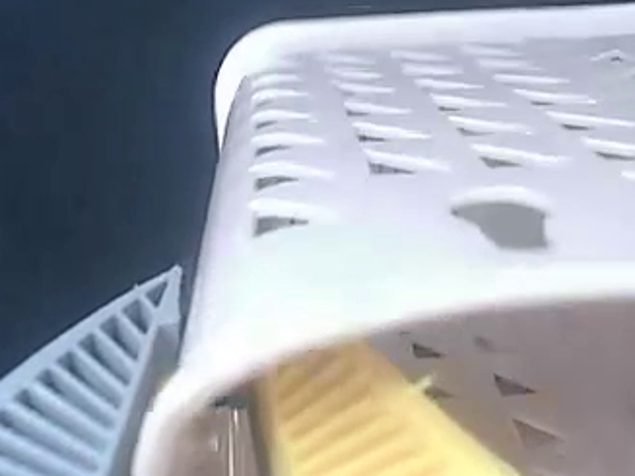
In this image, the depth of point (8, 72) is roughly 24.2 cm.
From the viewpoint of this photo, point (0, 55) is 24.1 cm away.
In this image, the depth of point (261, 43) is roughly 24.2 cm.
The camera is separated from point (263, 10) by 24.3 cm.
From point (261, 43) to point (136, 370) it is 15.2 cm.
